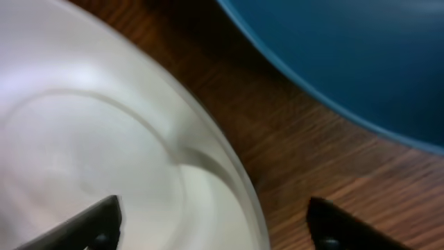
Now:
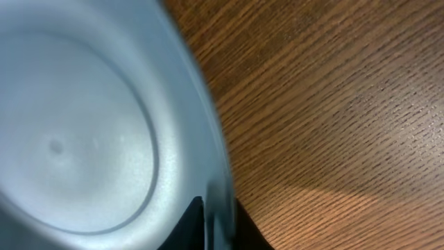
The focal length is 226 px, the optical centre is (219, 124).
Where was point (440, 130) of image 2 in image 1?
out of view
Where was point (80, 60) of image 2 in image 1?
out of view
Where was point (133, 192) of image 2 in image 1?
out of view
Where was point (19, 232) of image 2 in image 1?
out of view
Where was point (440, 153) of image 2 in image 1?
out of view
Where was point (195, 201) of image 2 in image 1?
on the gripper
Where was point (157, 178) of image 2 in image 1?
out of view
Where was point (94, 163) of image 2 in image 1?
out of view
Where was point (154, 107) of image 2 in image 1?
out of view
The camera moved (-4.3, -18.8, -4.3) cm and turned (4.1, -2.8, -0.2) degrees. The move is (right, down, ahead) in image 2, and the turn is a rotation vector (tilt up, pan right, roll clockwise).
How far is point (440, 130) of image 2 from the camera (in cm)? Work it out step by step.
In image 1: out of view, so can't triangulate
Depth ≈ 9.5 cm
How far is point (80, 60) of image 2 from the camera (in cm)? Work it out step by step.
In image 1: out of view, so can't triangulate
Depth ≈ 11.0 cm
